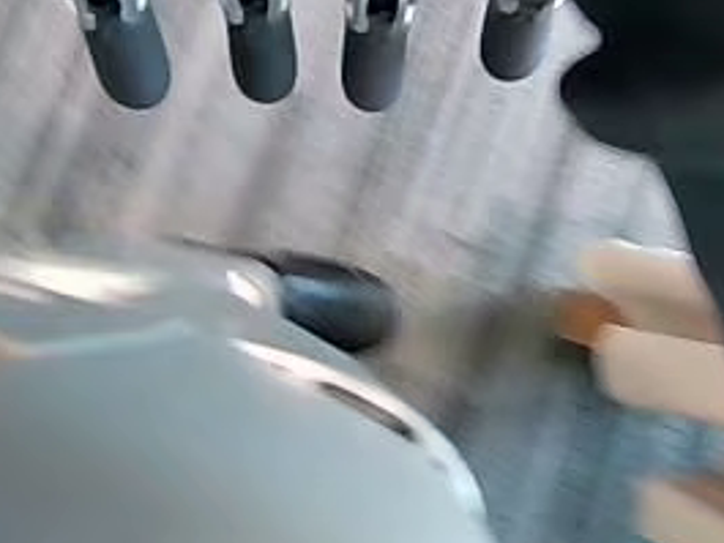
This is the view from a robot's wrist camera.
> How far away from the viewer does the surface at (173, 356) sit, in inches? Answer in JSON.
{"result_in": 8.3}
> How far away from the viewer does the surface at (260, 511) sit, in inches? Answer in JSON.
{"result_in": 6.4}
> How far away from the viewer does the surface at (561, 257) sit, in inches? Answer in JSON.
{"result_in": 24.6}
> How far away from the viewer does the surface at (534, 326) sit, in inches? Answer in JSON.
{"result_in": 24.8}
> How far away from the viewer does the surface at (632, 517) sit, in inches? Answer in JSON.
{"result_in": 26.3}
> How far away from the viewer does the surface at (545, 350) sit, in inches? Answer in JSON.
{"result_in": 25.0}
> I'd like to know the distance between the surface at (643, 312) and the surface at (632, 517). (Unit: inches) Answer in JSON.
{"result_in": 7.5}
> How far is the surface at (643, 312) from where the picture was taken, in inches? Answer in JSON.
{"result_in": 22.3}
